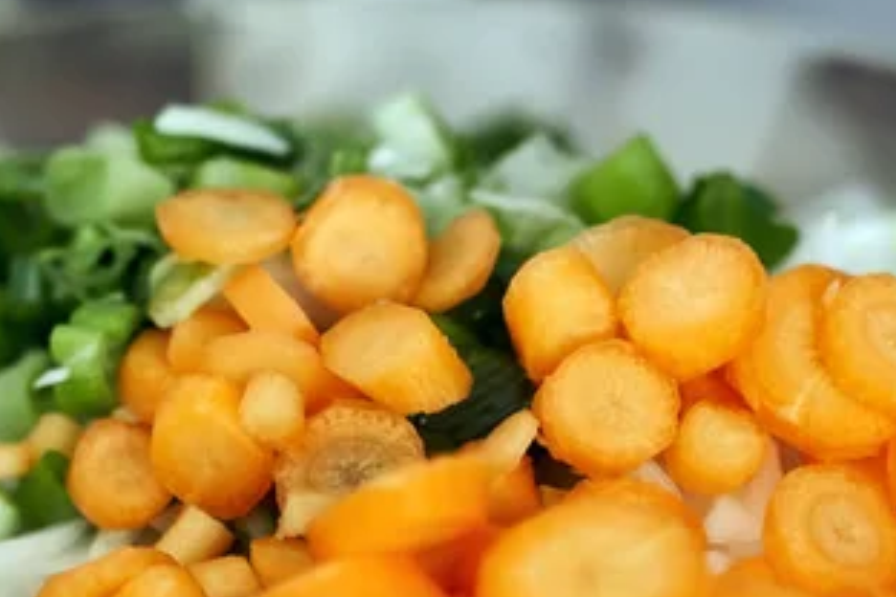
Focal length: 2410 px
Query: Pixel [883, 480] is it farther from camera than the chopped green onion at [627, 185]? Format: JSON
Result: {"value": false}
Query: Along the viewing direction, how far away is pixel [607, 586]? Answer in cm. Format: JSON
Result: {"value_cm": 27.2}
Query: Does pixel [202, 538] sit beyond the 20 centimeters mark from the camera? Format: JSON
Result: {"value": true}
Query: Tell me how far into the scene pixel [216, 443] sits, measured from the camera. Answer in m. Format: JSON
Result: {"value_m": 0.314}
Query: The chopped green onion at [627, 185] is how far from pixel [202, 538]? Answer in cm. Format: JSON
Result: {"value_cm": 9.0}
